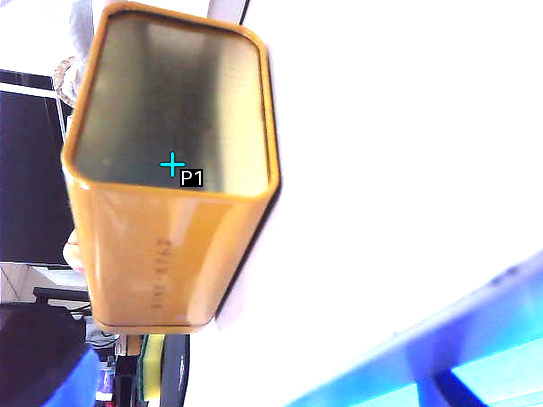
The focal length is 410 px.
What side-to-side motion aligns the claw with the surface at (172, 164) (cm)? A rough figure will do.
left 3 centimetres
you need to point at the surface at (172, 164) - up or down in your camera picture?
up
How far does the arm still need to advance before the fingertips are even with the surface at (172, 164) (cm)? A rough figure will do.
~4 centimetres
